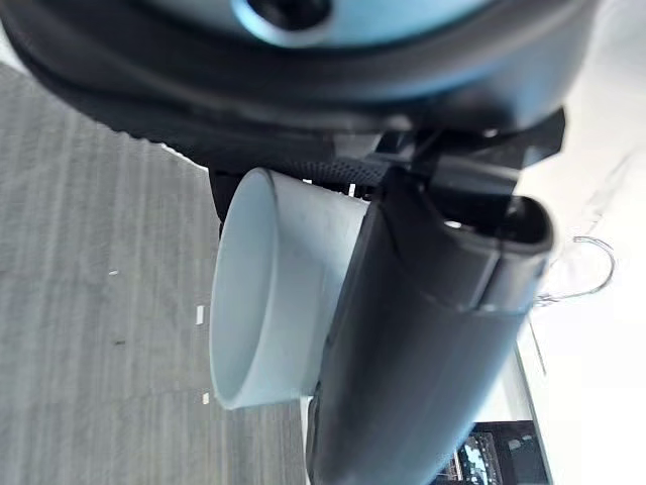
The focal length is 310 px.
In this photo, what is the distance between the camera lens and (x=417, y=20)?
38mm

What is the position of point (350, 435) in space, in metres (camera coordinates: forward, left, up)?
(0.069, -0.003, -0.041)

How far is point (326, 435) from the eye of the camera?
2.94 inches

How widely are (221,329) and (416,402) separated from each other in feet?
0.365

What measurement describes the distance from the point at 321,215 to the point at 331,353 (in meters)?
0.042

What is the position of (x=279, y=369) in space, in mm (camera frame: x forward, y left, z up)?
(86, 16, -32)

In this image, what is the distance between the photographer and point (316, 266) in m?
0.088

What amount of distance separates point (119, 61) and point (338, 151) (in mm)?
34

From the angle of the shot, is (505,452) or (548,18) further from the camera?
(505,452)

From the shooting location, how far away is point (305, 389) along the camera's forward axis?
0.296ft

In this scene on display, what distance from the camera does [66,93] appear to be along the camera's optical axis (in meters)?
0.052

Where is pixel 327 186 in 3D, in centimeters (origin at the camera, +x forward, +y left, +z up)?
(12.0, 0.4, 2.7)

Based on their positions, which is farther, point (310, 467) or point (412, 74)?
point (310, 467)

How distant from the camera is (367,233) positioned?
6.2 cm

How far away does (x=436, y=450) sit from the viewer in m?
0.067

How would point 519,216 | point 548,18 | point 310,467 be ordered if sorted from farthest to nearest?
point 310,467
point 519,216
point 548,18

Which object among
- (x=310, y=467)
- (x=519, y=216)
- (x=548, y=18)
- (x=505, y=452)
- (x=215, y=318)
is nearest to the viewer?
(x=548, y=18)

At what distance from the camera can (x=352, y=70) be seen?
0.139ft

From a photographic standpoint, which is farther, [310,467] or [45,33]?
[310,467]

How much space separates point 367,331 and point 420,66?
0.151 ft

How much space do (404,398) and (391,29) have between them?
0.062m

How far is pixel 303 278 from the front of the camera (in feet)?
0.283

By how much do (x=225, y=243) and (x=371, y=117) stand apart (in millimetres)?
111
